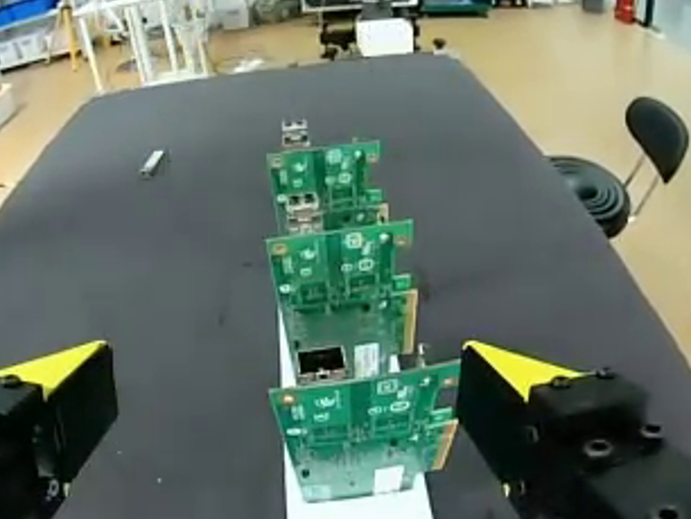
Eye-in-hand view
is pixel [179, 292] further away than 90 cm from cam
nope
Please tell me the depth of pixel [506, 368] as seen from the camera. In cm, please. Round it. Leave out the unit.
9
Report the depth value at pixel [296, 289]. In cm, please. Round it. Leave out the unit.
23
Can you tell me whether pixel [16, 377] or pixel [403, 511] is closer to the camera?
pixel [16, 377]
